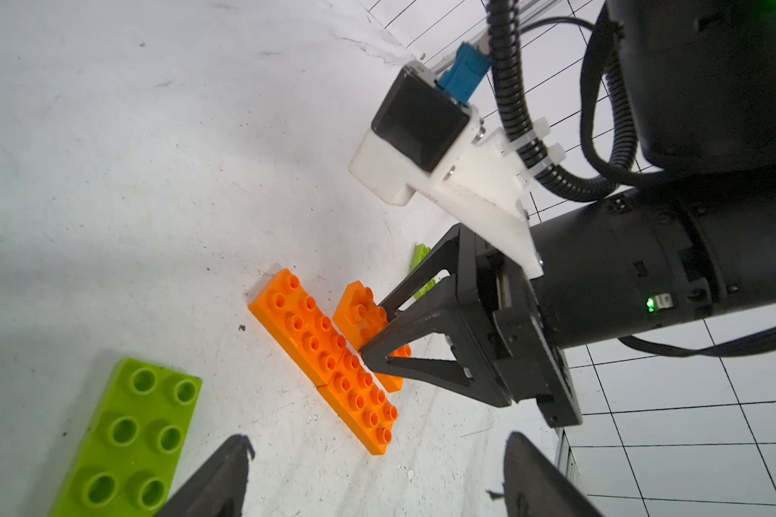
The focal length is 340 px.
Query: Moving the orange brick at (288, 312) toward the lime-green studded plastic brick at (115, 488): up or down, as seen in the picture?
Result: down
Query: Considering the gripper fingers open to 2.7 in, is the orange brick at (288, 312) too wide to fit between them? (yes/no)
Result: no
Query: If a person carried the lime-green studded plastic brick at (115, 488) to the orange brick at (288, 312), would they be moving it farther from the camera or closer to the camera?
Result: farther
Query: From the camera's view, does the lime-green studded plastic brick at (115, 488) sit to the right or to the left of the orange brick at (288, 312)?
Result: left
